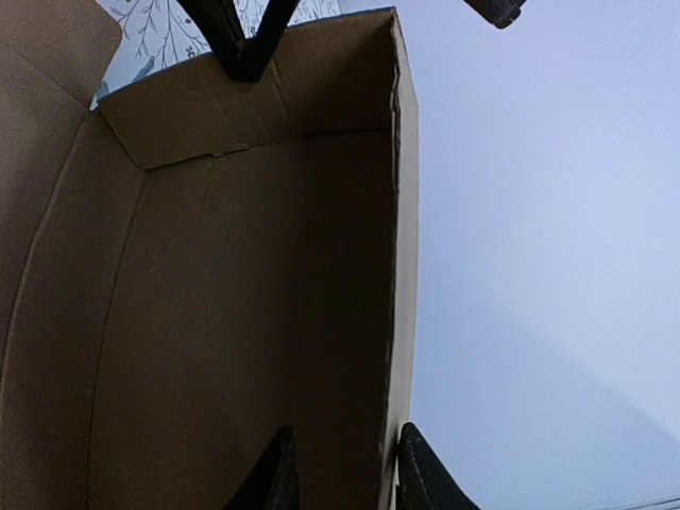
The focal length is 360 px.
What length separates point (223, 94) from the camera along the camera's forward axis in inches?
6.25

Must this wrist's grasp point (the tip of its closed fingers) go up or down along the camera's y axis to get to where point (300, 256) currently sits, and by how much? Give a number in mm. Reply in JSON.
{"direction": "up", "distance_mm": 51}

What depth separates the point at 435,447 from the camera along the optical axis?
2.152 ft

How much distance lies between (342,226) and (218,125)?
0.088m

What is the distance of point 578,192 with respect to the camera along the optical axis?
1.779ft

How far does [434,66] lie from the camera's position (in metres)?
0.618

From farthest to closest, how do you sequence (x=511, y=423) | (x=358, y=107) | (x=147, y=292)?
(x=511, y=423), (x=147, y=292), (x=358, y=107)

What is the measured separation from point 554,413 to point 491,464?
0.550ft

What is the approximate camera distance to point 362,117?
16.3cm

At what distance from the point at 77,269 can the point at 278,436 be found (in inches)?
6.40

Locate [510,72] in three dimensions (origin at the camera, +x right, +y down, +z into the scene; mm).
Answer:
(314, -336, 568)

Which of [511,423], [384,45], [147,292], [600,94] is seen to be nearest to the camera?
[384,45]

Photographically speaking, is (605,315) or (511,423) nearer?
(605,315)

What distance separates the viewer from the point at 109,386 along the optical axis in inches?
6.70

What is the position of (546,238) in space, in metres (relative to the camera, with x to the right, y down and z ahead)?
(0.361, -0.026, 0.568)

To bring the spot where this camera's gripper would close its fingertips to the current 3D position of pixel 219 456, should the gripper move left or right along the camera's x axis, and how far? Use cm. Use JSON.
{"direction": "left", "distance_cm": 5.5}

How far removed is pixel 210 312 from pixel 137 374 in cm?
6.0

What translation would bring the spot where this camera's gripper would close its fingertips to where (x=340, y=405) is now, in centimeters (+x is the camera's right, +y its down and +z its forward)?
(-0.2, 0.7, 4.0)

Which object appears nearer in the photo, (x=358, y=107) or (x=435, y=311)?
(x=358, y=107)

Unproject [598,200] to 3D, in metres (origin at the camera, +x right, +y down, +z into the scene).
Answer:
(0.457, -0.094, 0.528)

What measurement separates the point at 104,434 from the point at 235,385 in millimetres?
104

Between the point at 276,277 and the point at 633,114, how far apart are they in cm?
71.1

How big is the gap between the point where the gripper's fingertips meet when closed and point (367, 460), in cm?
4.0

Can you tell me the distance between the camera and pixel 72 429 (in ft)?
0.497

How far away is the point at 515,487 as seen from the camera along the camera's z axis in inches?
23.40

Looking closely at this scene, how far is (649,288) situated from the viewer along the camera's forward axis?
496 millimetres
